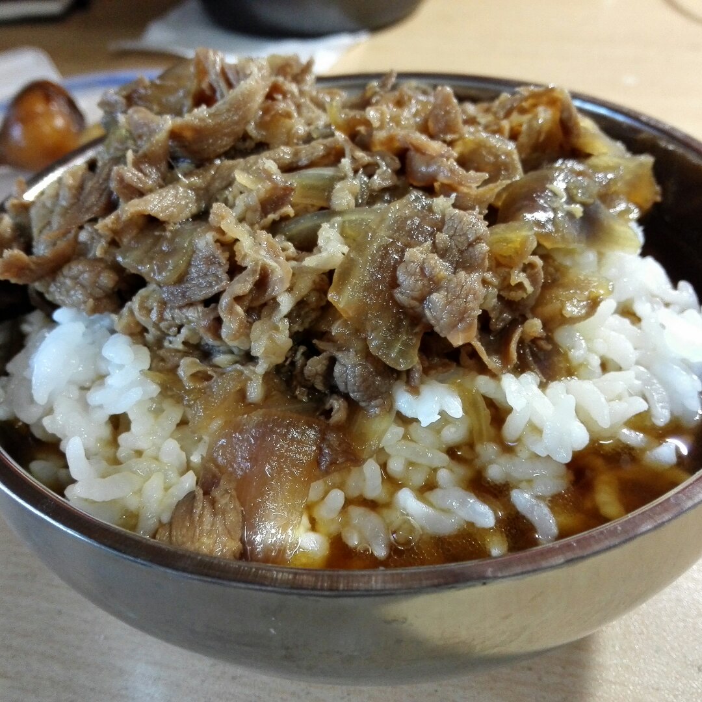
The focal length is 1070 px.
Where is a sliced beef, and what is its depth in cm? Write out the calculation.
Pixel: (446, 278)
Edges: (437, 333), (459, 210)
Size in the image = √((459 - 437)² + (333 - 210)²) = 125 px
True size ≈ 2.3 cm
Distance from the camera = focal length × true size / size in the image = 1070 × 2.3 / 125 = 19.7 cm
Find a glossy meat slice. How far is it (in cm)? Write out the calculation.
Pixel: (207, 521)
Edges: (160, 541), (240, 506)
Size in the image = √((240 - 160)² + (541 - 506)²) = 87 px
True size ≈ 1.6 cm
Distance from the camera = focal length × true size / size in the image = 1070 × 1.6 / 87 = 19.7 cm
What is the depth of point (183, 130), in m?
0.219
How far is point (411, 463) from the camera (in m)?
0.209
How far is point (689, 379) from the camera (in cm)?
22.0
